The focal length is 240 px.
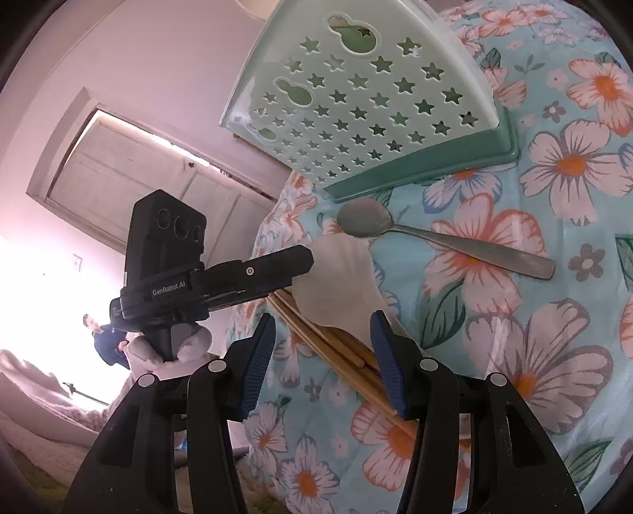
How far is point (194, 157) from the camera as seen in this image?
5.131 ft

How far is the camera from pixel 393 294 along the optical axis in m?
0.17

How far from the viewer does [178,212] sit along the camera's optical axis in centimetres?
20.2

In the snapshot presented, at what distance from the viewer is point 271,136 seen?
7.86 inches

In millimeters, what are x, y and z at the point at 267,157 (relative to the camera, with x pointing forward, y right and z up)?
(1545, -388, 711)

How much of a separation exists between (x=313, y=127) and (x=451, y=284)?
0.15 meters

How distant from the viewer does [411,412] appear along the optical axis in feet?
0.21

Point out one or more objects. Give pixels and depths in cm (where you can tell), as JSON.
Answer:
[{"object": "basket", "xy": [376, 99], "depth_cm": 12.4}, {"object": "door", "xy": [139, 178], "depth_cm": 134.4}, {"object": "chopsticks", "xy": [336, 356]}, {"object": "distant person", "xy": [107, 344]}, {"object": "white spoon", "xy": [340, 277]}, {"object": "metal spoon", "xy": [434, 237]}]

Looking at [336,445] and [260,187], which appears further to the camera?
[260,187]

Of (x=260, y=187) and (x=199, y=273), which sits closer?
(x=199, y=273)

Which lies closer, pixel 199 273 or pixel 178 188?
pixel 199 273

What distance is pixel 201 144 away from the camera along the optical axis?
4.446ft

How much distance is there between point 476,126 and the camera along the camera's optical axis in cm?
11.0

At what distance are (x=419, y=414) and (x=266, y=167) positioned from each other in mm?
1710

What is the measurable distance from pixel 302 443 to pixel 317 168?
9.92 inches

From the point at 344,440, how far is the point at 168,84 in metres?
2.03

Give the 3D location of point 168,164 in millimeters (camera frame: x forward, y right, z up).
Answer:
(1463, -1171, 725)

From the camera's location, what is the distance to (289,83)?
132 millimetres
